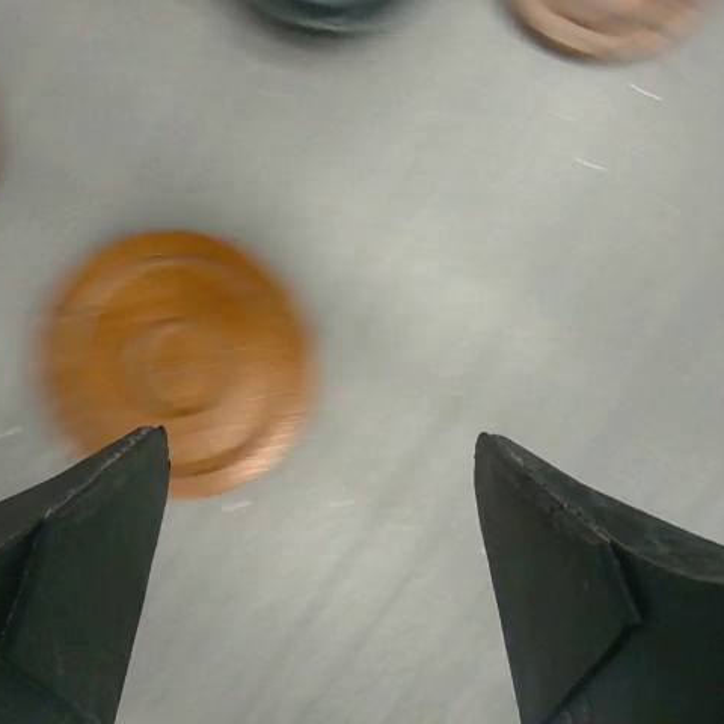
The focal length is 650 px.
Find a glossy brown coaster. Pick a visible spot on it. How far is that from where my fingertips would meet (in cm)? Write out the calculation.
Where the fingertips would meet: pixel (318, 444), depth ≈ 14.9 cm
Glossy brown coaster: pixel (177, 343), depth ≈ 25.7 cm
Ahead = object depth − fingertip depth = 25.7 − 14.9 = 10.8 cm
Right of the fingertips ≈ -5.8 cm
Down from the fingertips ≈ -2.7 cm
Straight-line distance = √(ahead² + right² + down²) = √(10.8² + (-5.8)² + (-2.7)²) = 12.6 cm
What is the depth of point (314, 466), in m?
0.279
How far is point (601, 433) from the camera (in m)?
0.285
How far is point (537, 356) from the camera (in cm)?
27.5
